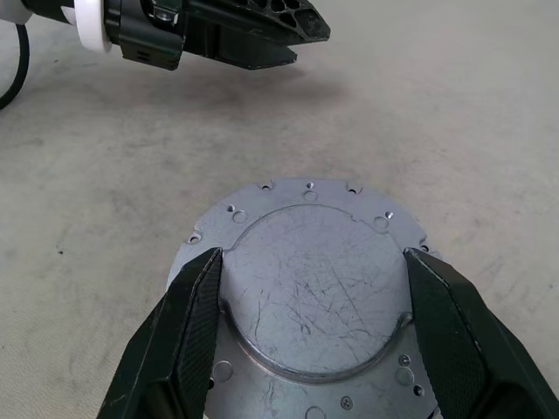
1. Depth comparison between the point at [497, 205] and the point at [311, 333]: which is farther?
The point at [497, 205]
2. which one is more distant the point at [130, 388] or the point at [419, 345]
The point at [419, 345]
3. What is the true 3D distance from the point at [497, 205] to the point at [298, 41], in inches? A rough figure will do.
Around 5 inches
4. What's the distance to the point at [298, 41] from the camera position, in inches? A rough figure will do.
Around 6 inches
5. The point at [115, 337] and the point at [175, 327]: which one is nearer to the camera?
The point at [175, 327]
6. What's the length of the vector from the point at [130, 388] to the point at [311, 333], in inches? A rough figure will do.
Around 2 inches
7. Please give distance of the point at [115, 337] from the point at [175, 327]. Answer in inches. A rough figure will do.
Around 2 inches
